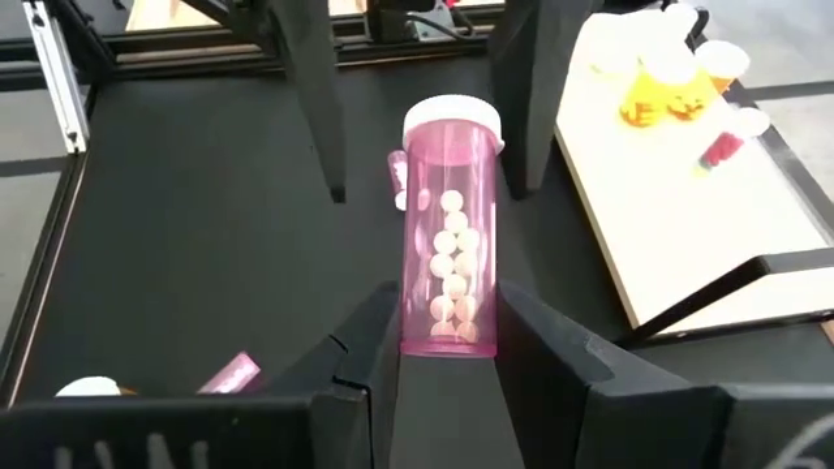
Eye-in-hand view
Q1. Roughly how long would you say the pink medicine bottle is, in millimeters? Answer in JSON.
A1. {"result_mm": 62}

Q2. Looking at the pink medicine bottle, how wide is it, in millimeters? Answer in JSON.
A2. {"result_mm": 21}

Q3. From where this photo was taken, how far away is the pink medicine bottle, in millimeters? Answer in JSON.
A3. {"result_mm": 104}

